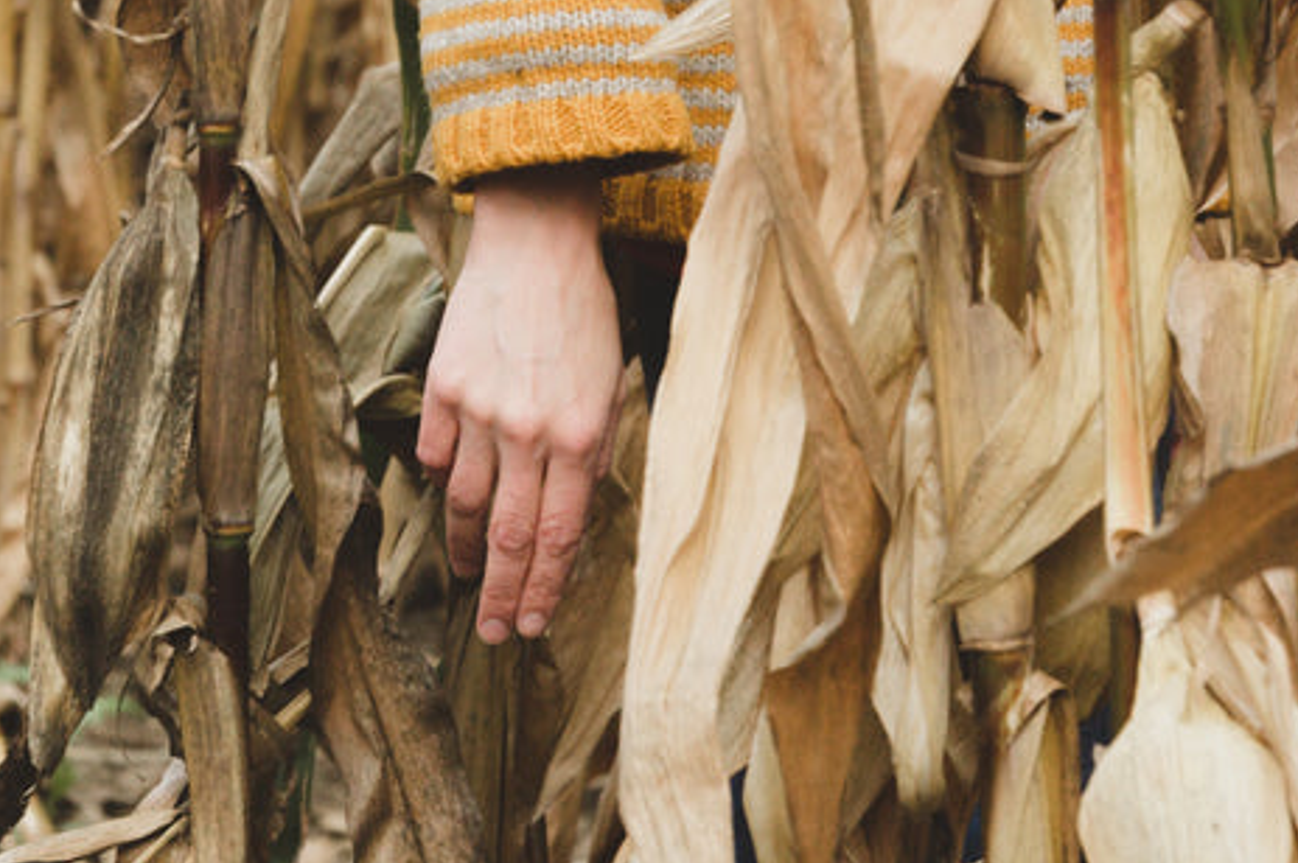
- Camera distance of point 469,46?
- Approx. 171 cm
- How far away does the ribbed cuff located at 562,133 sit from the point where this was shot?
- Approx. 169 cm
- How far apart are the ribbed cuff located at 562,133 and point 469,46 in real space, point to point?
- Approx. 6 cm
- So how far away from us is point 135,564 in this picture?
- Approx. 181 cm
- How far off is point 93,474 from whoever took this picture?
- Approx. 181 cm
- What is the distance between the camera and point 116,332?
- Approx. 182 cm
